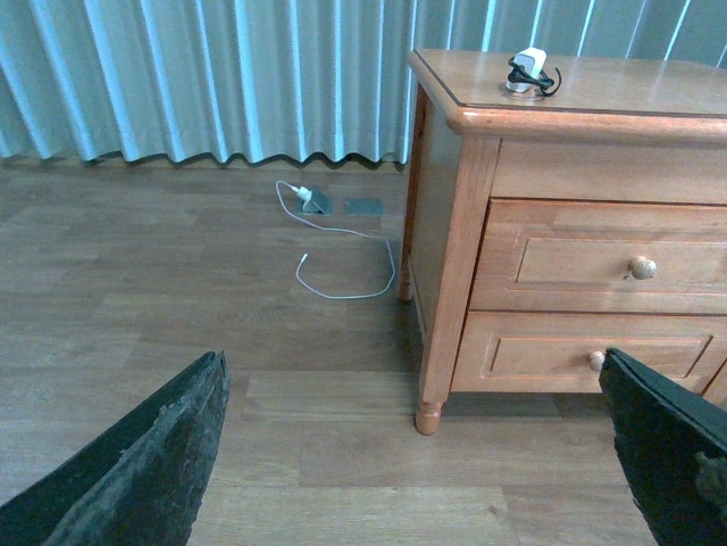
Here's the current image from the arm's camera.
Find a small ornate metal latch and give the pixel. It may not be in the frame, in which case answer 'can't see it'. can't see it
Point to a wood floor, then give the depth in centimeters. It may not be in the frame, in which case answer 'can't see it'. (170,297), 99.9 cm
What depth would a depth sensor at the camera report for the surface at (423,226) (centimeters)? 71.9 cm
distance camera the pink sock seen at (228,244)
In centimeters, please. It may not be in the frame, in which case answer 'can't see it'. can't see it
